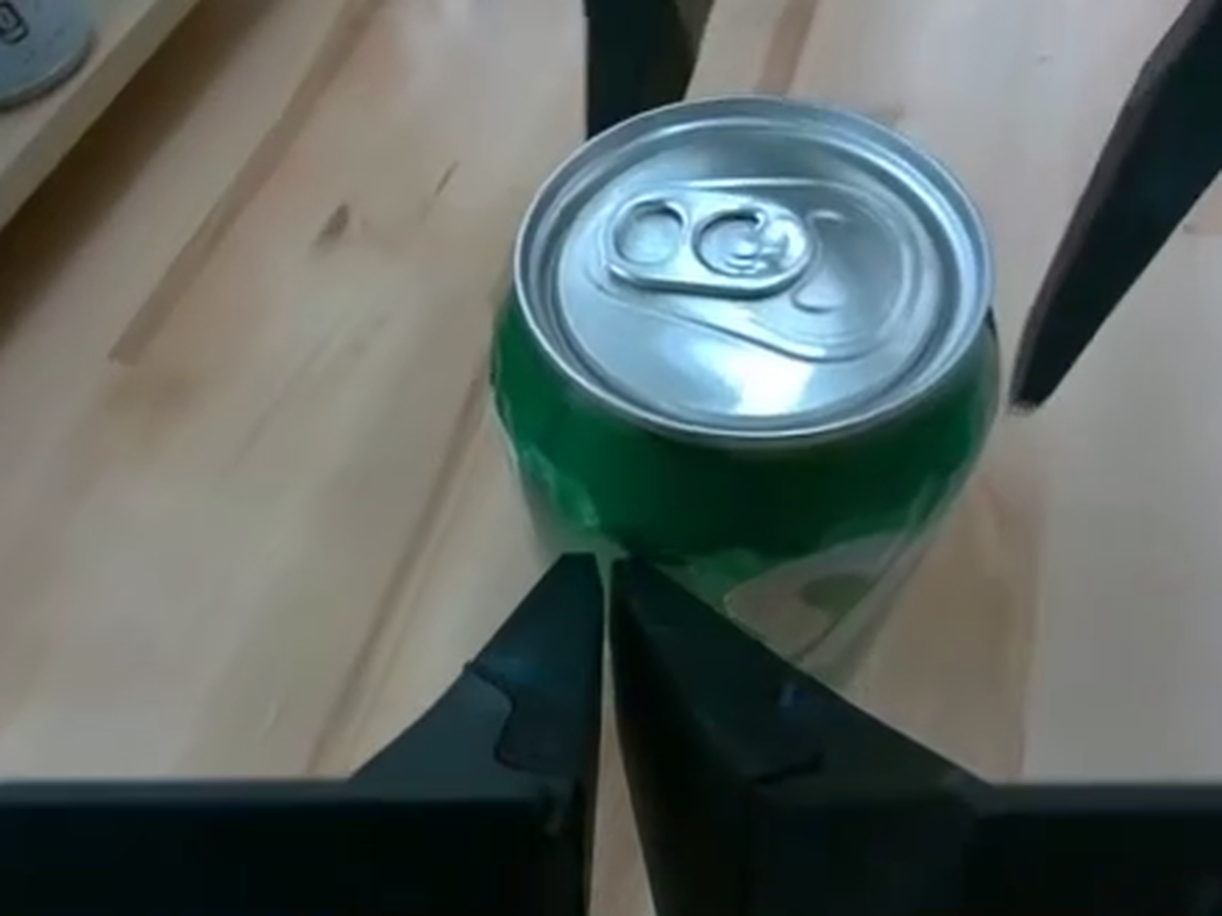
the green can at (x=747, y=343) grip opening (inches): 2.3
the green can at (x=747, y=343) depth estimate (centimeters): 9.9
